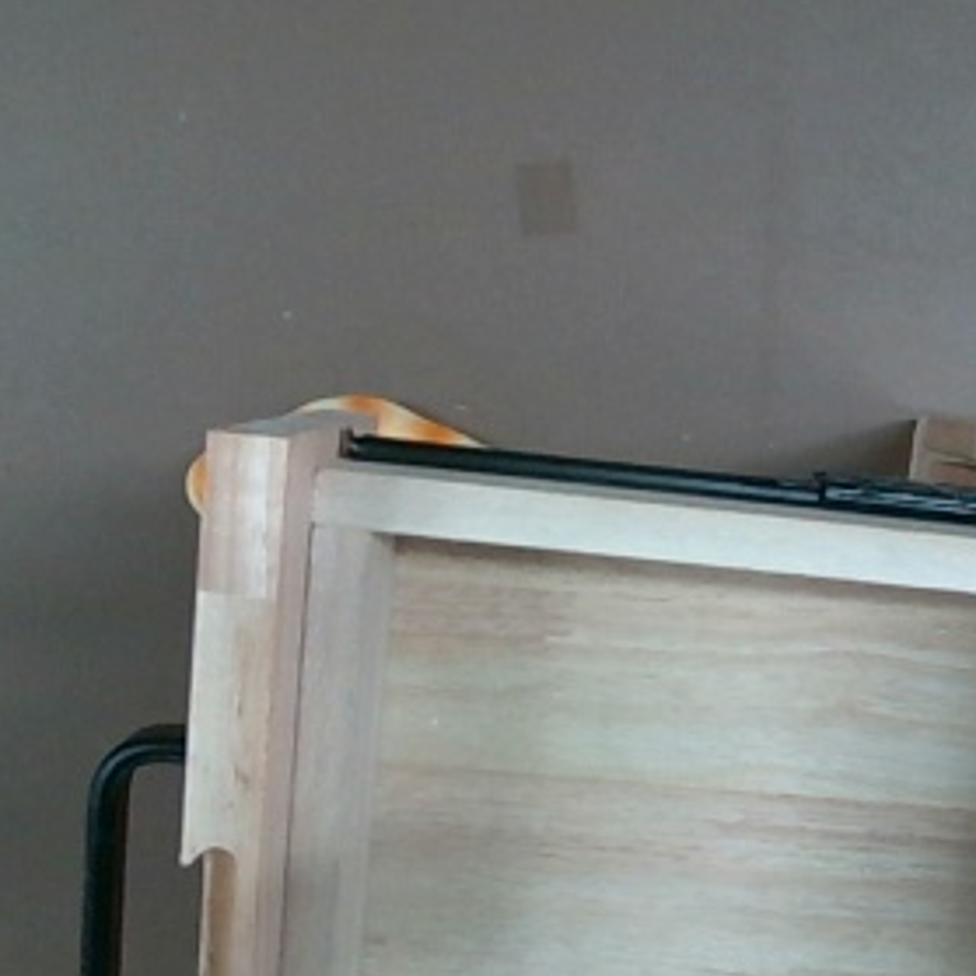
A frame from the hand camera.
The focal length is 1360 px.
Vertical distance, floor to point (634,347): 0.0 centimetres.
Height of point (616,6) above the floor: 0.0 centimetres.
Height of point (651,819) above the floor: 21.4 centimetres.
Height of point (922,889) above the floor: 21.4 centimetres.
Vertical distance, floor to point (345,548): 28.1 centimetres.
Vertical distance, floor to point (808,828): 21.4 centimetres.
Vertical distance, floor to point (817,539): 28.0 centimetres.
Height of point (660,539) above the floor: 27.9 centimetres.
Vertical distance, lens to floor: 59.0 centimetres.
